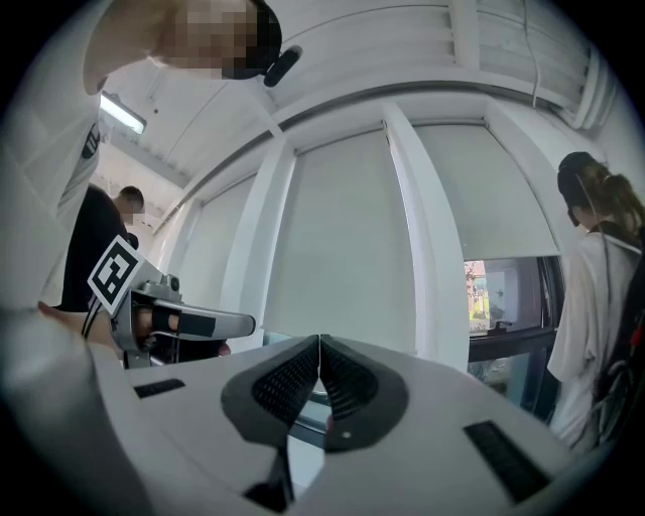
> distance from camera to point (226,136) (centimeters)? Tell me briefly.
Along the camera's viewing axis, point (226,136) is 109.5 cm out.
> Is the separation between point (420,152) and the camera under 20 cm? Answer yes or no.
no
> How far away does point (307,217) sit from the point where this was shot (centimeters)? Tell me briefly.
The camera is separated from point (307,217) by 85.6 cm.
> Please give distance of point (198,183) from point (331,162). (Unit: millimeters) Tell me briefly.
Measured in 3D, the distance from point (198,183) to point (331,162) is 1912 mm.
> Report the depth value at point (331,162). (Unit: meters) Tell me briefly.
Point (331,162) lies at roughly 0.939 m from the camera.
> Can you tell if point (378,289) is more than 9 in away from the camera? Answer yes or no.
yes
